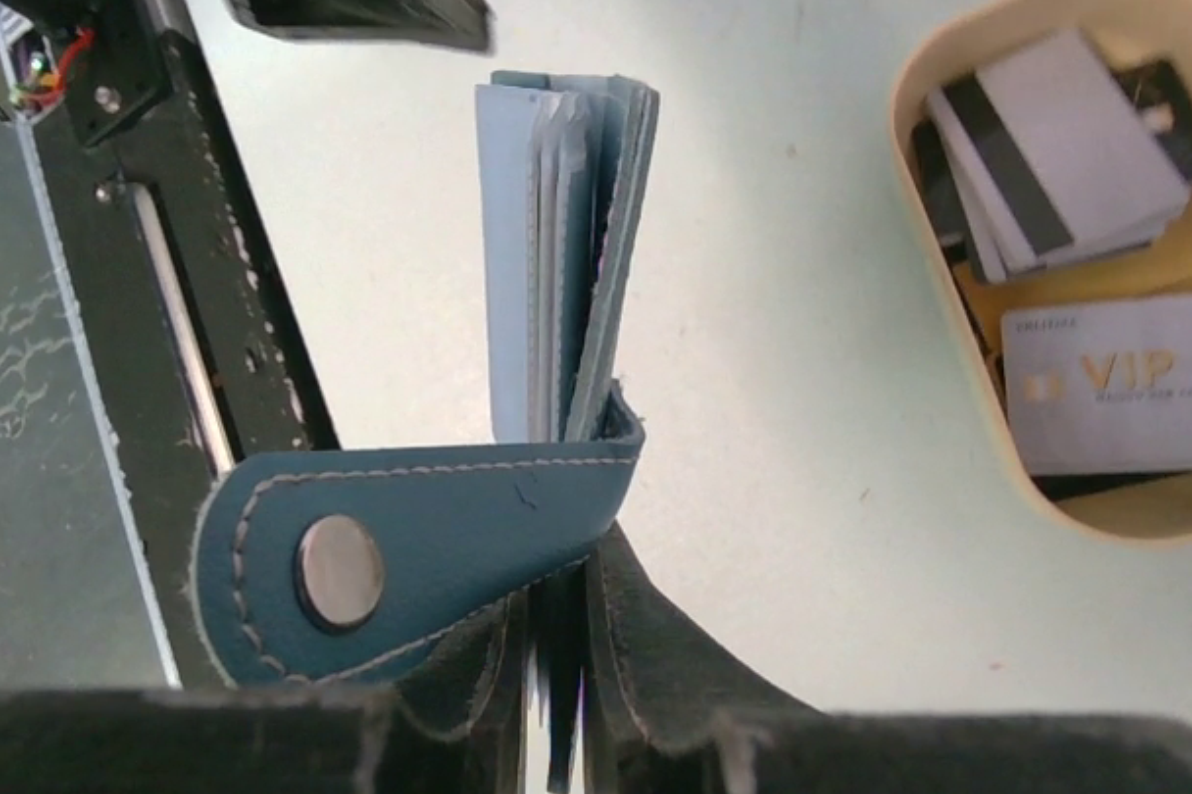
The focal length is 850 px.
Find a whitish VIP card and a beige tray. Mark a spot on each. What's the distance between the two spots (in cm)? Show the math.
Whitish VIP card: pixel (1157, 385), depth ≈ 27.4 cm
Beige tray: pixel (1140, 8), depth ≈ 28.4 cm
Difference across the image ≈ 12.8 cm
Depth difference = 28.4 - 27.4 = 1.0 cm
Total distance = sqrt(difference across the image^2 + depth difference^2) = sqrt(12.8^2 + 1.0^2) = 12.8 cm
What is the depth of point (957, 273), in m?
0.305
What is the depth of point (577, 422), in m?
0.105
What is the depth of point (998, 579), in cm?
30.5
